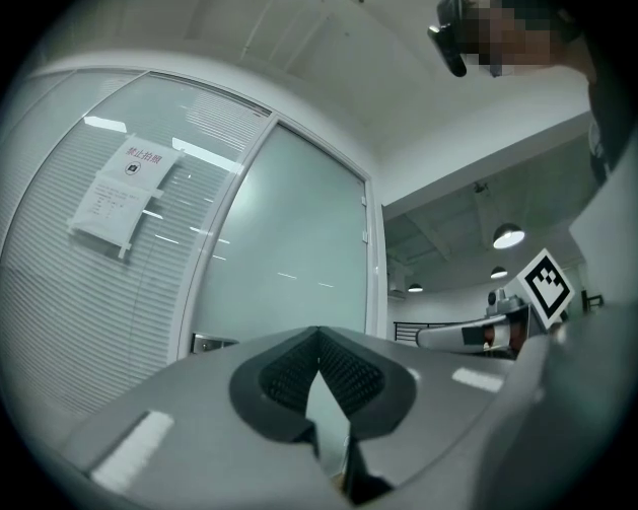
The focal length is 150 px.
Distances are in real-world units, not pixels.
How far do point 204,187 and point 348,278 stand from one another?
2.561ft

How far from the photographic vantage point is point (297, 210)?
73.0cm

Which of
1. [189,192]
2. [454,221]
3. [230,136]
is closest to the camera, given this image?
[189,192]

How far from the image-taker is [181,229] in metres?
0.405

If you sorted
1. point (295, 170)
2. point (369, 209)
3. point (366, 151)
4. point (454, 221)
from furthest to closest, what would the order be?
1. point (454, 221)
2. point (366, 151)
3. point (369, 209)
4. point (295, 170)

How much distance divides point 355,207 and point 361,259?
366mm

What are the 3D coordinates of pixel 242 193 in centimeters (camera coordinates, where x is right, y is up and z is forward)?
(-32.4, 26.4, 58.9)

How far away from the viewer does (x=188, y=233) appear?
1.370 feet

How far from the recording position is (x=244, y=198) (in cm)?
59.0

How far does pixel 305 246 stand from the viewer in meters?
0.706

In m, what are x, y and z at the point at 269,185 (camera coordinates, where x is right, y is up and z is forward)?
(-0.236, 0.333, 0.672)

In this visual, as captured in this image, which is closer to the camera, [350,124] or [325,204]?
[325,204]

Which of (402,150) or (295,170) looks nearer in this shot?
(295,170)

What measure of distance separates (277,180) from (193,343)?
756mm

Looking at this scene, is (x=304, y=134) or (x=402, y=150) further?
(x=402, y=150)

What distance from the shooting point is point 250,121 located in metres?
0.660

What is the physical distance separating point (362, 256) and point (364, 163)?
2.834 feet

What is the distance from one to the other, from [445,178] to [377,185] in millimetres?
546

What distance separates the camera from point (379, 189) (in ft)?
3.968

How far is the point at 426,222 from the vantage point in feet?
10.364

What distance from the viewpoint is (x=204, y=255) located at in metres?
0.436

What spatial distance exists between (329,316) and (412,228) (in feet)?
11.399

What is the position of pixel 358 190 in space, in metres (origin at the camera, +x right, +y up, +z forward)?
(0.300, 0.494, 1.090)
